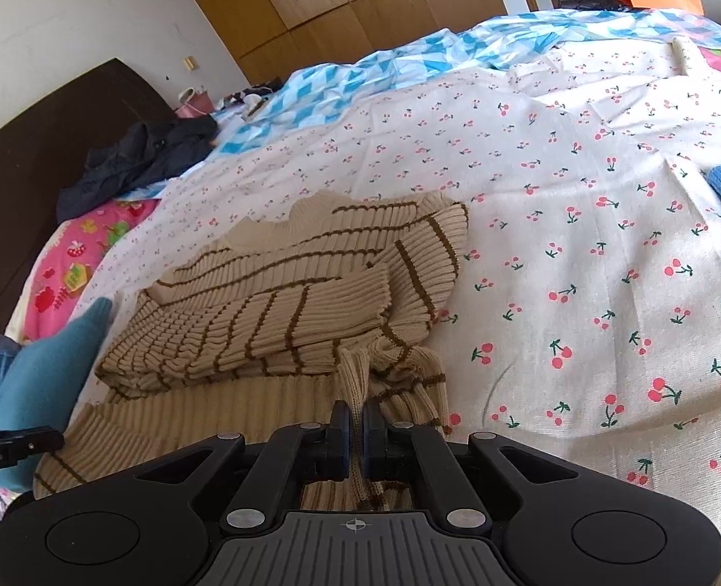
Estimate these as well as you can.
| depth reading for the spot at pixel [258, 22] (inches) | 73.6 |
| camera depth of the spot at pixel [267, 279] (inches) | 13.0 |
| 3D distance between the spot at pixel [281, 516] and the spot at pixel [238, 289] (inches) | 12.6 |
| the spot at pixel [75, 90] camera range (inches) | 38.7 |
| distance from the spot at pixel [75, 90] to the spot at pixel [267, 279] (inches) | 56.9 |
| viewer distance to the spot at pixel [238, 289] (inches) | 13.9 |
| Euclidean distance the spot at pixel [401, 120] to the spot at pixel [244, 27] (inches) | 87.3 |
